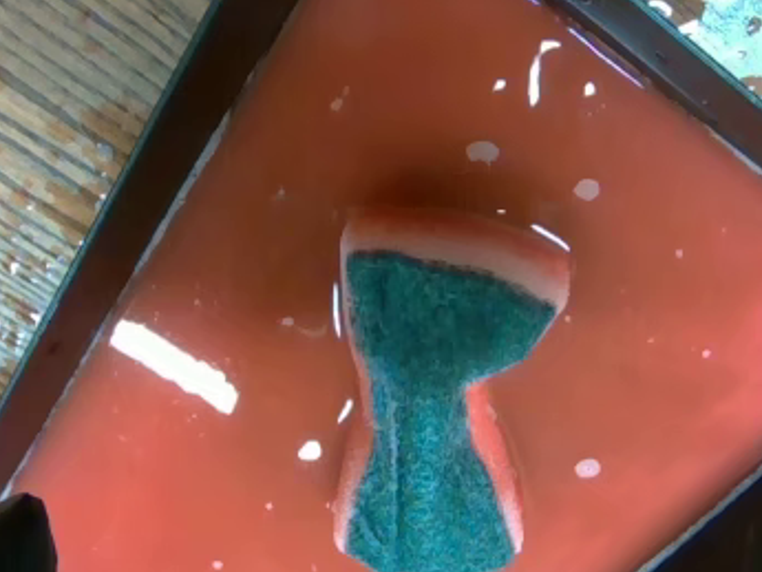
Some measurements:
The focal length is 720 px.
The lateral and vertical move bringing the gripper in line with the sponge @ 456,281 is 1.2cm to the right and 0.5cm up.
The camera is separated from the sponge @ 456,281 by 15.3cm.
